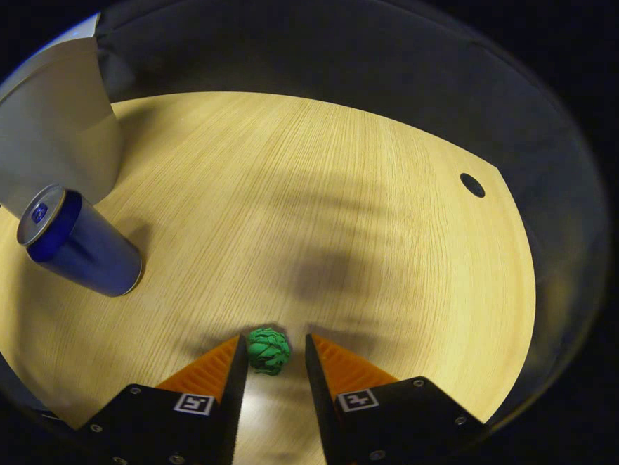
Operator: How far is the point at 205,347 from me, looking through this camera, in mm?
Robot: About 131 millimetres
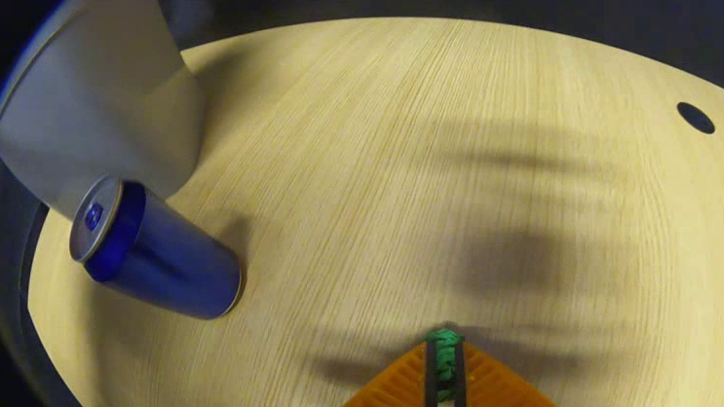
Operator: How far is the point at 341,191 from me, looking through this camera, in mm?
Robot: About 204 millimetres
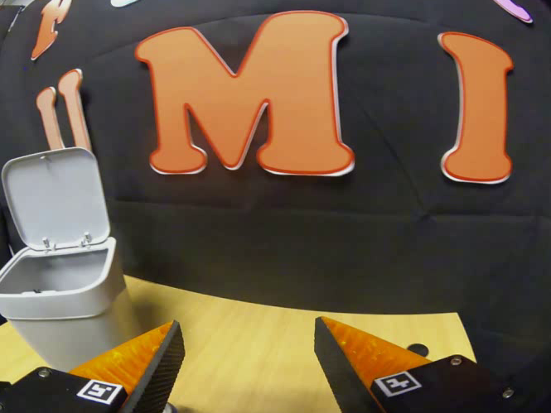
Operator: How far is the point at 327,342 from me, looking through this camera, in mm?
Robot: About 125 millimetres
